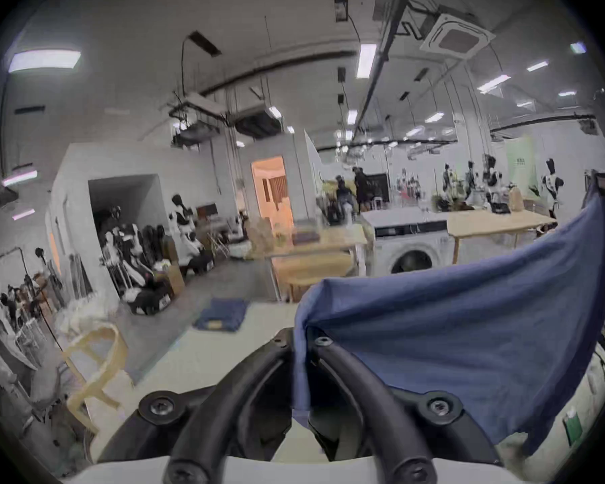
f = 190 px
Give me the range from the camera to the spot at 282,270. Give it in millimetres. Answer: The camera is 1845 millimetres from the spot at 282,270.
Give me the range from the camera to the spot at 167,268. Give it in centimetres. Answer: Estimated at 241.6 centimetres.
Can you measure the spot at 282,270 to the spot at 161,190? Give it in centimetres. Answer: Straight line: 404.5 centimetres.
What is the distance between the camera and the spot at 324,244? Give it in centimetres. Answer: 141.3 centimetres, roughly.
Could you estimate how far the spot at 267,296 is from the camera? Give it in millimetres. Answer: Maybe 2232 millimetres.
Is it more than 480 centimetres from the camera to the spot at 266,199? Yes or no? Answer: yes
